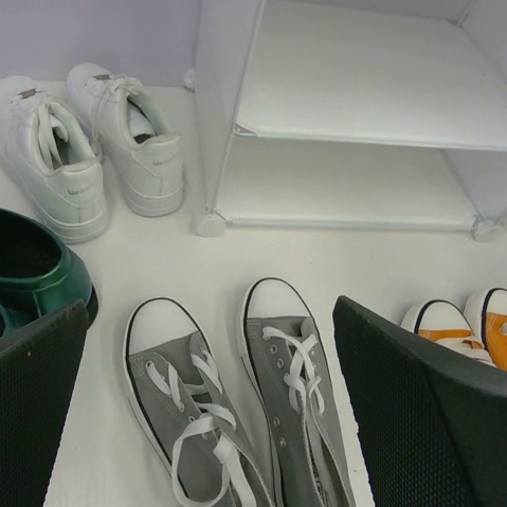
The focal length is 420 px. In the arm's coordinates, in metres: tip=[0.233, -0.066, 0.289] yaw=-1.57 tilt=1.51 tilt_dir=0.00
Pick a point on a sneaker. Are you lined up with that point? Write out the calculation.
Sneaker: at (185, 414)
Going straight down, the gripper lands at: (164, 451)
Offset right in the picture ≈ 0.015 m
Offset up in the picture ≈ 0.025 m
Picture right, in the arm's axes = (cos(yaw), sin(yaw)) = (cos(-1.57), sin(-1.57)) = (0.001, -1.000)
Picture up, in the arm's axes = (-sin(yaw), cos(yaw)) = (1.000, 0.001)
Move = offset right · picture right + offset up · picture up = 0.015 · (0.001, -1.000) + 0.025 · (1.000, 0.001) = (0.025, -0.015) m
Goal = tip + move = (0.233, -0.066) + (0.025, -0.015) = (0.258, -0.081) m
Distance to move = √(0.025² + (-0.015)²) = 0.029 m
Lined up (within 0.02 m)? 0.029 ≥ 0.02, so no
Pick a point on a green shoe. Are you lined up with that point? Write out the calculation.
Green shoe: at (4, 253)
Going straight down, the gripper lands at: (164, 451)
Offset right in the picture ≈ -0.179 m
Offset up in the picture ≈ 0.182 m
Picture right, in the arm's axes = (cos(yaw), sin(yaw)) = (cos(-1.57), sin(-1.57)) = (0.001, -1.000)
Picture up, in the arm's axes = (-sin(yaw), cos(yaw)) = (1.000, 0.001)
Move = offset right · picture right + offset up · picture up = -0.179 · (0.001, -1.000) + 0.182 · (1.000, 0.001) = (0.182, 0.179) m
Goal = tip + move = (0.233, -0.066) + (0.182, 0.179) = (0.415, 0.113) m
Distance to move = √(0.182² + 0.179²) = 0.255 m
Lined up (within 0.02 m)? 0.255 ≥ 0.02, so no
